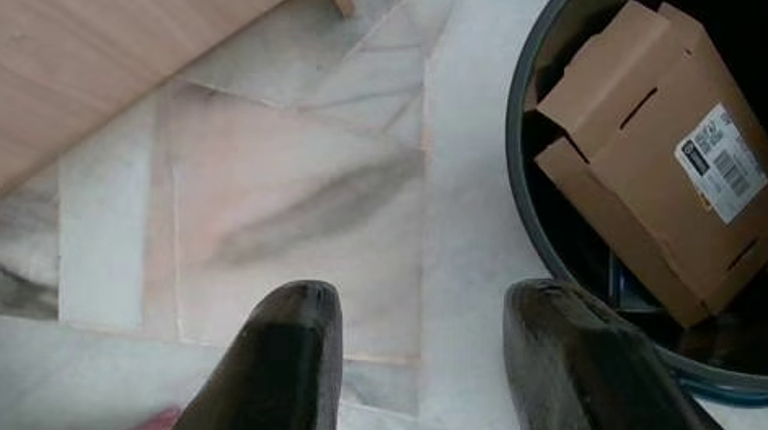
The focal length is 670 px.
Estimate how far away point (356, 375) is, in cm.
69.5
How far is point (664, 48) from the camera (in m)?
0.47
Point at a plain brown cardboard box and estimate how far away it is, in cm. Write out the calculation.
Position in the image: (669, 183)
Edges: (594, 228), (743, 97)
Apparent size = √((743 − 594)² + (228 − 97)²) = 198 px
Actual size ≈ 15.4 cm
Depth = focal length × actual size ÷ apparent size = 670 × 15.4 ÷ 198 = 52.1 cm
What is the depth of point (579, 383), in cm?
6.8
